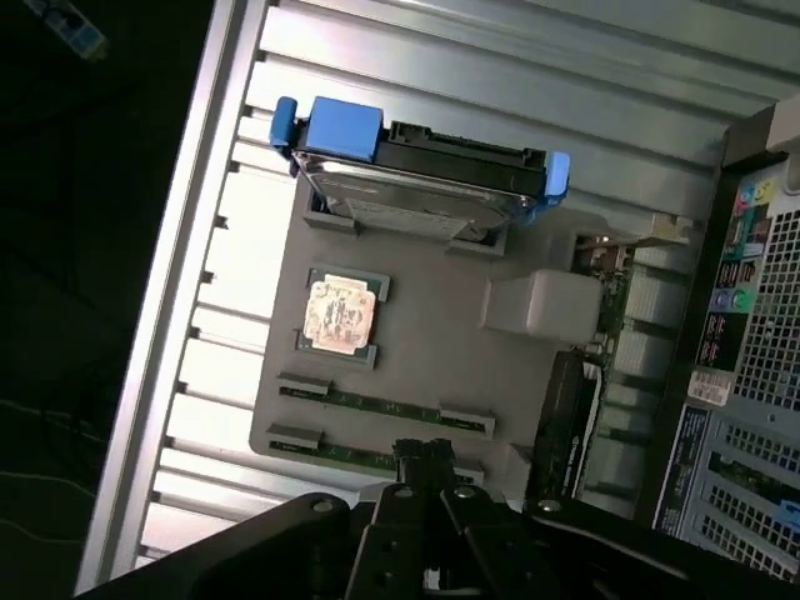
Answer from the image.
- If a depth map placed the square silver processor chip located at (340, 309) at the distance where the hard drive located at (404, 178) really is, would the mapped distance for the square silver processor chip located at (340, 309) be too high or too low?
- too low
- Relative to the square silver processor chip located at (340, 309), does the hard drive located at (404, 178) belong to the foreground or the background of the shot?
- the foreground
- A graduated filter darkens the photo progressively toward its bottom edge. Which of the hard drive located at (404, 178) or the square silver processor chip located at (340, 309) gets darkened more?
- the square silver processor chip
